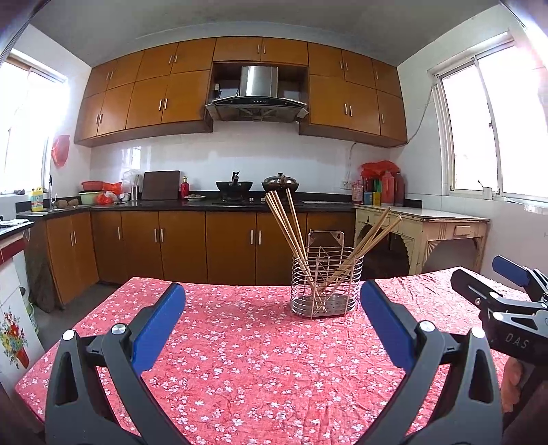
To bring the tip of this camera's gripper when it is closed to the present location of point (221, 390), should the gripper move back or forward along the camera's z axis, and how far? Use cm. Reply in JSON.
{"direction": "forward", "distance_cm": 7.1}

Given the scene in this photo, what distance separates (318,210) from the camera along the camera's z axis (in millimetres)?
1552

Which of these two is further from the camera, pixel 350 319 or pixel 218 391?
pixel 350 319

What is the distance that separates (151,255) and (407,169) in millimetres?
2529

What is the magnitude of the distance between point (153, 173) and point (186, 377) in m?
2.086

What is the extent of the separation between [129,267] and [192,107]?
145.6 centimetres

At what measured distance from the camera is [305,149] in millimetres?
2032

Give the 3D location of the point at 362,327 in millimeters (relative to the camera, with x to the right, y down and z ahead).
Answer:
(171, 202, 346)

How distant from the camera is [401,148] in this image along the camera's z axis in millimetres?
1897

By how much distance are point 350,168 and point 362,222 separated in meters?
0.895

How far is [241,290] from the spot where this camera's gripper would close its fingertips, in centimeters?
40.3

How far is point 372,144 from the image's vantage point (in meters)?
2.058

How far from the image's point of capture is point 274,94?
164.0 centimetres

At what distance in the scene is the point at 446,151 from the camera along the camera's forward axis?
1.315 meters

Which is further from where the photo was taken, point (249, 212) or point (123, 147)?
point (123, 147)

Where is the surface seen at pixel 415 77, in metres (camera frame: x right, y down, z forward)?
(1.455, -1.481, 1.403)

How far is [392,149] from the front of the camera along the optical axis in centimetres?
206.2

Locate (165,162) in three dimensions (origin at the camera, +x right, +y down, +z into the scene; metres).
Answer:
(-1.097, -0.608, 1.895)

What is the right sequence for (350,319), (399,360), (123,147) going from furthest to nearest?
(123,147)
(350,319)
(399,360)

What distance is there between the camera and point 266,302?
45.6cm

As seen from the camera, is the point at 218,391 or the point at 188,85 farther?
the point at 188,85

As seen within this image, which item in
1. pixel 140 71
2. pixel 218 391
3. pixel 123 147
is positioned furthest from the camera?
pixel 123 147

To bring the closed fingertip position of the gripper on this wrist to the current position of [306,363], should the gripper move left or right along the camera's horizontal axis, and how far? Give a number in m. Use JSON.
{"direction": "right", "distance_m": 0.050}

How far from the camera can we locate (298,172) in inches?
80.93

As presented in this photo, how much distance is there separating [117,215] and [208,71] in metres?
1.465

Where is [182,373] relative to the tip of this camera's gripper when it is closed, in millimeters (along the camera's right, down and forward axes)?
(-127, 176, 87)

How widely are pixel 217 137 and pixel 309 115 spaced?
36.01 inches
